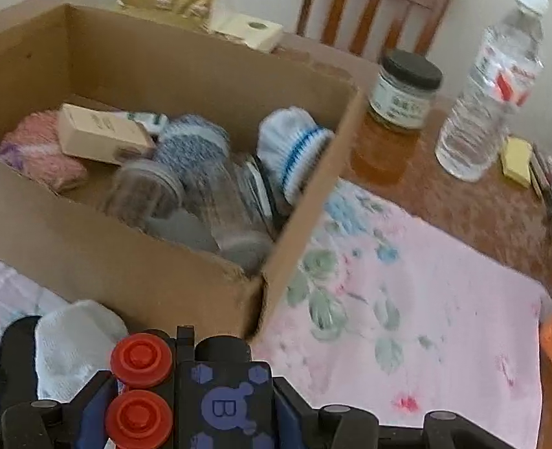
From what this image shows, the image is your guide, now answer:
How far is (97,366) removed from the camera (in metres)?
0.209

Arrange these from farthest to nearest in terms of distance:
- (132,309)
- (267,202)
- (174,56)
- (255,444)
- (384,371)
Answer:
1. (174,56)
2. (267,202)
3. (384,371)
4. (132,309)
5. (255,444)

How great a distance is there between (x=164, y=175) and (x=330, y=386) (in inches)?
6.98

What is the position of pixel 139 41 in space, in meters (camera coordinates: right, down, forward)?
(-0.115, -0.164, 0.394)

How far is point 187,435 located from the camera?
11.1 cm

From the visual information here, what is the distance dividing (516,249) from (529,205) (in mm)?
99

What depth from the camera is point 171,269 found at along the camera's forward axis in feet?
0.708

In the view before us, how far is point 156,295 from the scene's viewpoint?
234 millimetres

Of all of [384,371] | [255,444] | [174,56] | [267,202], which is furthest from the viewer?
[174,56]

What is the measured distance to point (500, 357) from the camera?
0.335m

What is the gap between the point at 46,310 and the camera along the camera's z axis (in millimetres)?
280

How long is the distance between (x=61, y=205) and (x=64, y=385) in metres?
0.087

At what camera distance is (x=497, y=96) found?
17.13 inches

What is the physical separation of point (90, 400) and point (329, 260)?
0.278 metres

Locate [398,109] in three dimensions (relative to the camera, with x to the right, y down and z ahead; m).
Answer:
(0.139, -0.128, 0.519)

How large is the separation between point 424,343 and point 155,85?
1.029 ft

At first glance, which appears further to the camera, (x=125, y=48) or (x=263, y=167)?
(x=125, y=48)

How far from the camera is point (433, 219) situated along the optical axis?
1.446 ft

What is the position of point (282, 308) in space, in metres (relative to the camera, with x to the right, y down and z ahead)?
(0.005, 0.057, 0.324)

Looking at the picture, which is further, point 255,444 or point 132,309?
point 132,309

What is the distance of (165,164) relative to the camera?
35.6 centimetres

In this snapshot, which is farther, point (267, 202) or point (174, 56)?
point (174, 56)
